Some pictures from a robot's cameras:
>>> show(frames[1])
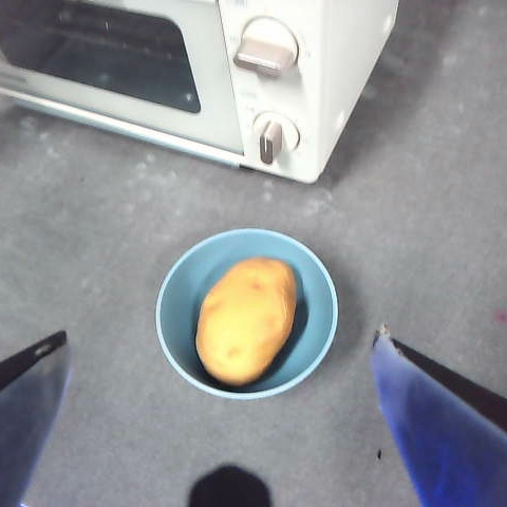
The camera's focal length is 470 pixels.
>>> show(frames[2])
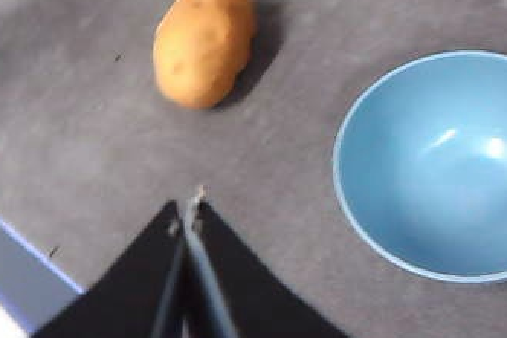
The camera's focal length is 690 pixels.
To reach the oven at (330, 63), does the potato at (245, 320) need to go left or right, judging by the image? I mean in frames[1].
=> Right.
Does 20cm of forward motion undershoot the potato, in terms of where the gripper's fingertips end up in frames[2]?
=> Yes.
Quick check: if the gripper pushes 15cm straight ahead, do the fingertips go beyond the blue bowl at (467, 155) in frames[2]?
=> No.
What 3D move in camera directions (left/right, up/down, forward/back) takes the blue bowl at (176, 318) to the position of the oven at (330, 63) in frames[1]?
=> Right 10.0cm, up 16.5cm and back 4.2cm.
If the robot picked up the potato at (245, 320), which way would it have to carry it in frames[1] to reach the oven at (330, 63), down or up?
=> Up.
